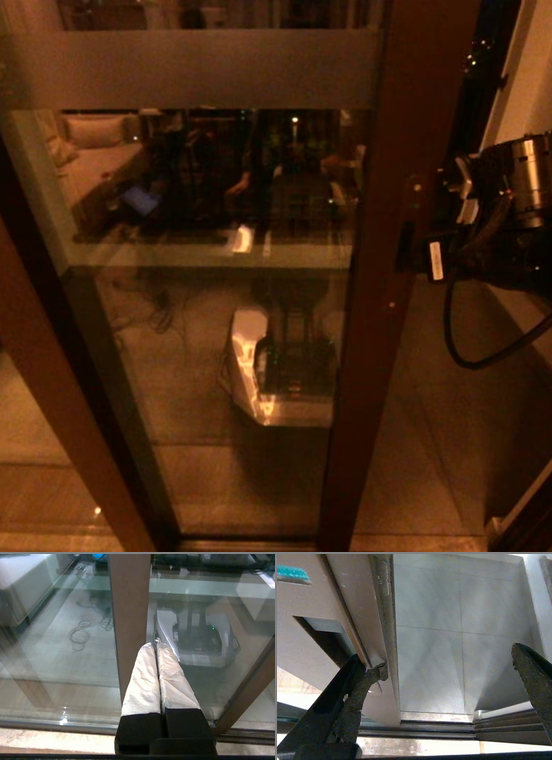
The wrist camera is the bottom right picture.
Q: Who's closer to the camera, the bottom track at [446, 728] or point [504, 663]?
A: The bottom track at [446, 728]
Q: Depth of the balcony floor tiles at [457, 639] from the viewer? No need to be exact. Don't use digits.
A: One hundred thirty centimetres
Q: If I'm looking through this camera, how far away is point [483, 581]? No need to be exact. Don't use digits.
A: One hundred forty-seven centimetres
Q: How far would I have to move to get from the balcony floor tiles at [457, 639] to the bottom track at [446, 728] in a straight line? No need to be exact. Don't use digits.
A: Sixty-one centimetres
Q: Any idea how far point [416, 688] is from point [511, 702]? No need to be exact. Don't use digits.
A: Sixty-three centimetres
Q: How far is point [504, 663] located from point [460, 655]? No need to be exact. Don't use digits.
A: Thirty-two centimetres
